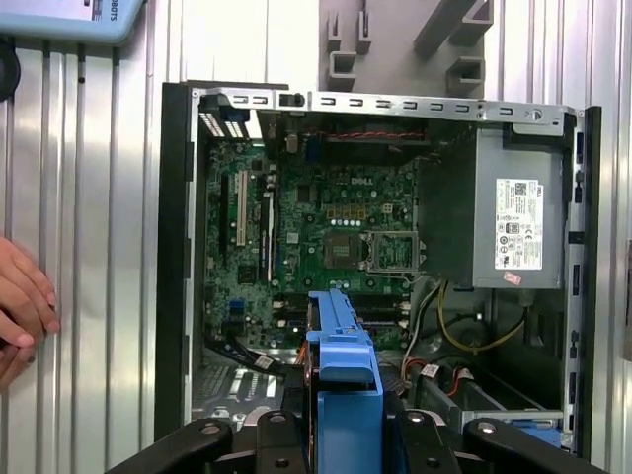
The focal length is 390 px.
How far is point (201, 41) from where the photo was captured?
475 mm

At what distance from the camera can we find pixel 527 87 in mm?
502

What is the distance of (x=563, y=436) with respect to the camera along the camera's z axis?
329 mm

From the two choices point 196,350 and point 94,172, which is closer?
point 196,350

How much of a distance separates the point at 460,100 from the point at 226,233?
11.01 inches

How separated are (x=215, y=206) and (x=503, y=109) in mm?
310

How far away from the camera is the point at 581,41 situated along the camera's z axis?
0.507m

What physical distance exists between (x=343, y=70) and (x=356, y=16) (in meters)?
0.076

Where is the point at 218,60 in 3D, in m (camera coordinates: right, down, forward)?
(-0.116, -0.221, 0.477)

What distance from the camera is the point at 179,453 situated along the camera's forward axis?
0.316 feet

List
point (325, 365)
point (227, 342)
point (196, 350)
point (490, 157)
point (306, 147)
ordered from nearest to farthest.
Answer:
point (325, 365) < point (490, 157) < point (196, 350) < point (227, 342) < point (306, 147)

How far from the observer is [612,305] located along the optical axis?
51.0cm

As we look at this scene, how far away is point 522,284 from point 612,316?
0.283 m

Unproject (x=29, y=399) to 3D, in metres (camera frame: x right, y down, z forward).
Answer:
(-0.339, 0.188, 0.462)

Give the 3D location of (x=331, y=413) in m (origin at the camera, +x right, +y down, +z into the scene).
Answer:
(0.006, 0.056, 0.128)

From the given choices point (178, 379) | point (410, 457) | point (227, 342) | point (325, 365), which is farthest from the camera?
point (227, 342)

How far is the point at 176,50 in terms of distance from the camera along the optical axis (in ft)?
1.553

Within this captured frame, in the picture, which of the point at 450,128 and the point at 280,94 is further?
the point at 450,128

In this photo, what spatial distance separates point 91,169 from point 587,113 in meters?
0.518

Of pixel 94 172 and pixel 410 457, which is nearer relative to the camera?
pixel 410 457

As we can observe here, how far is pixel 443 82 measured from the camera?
0.488 metres

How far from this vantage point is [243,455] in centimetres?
10.4

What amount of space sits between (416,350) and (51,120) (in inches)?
20.40
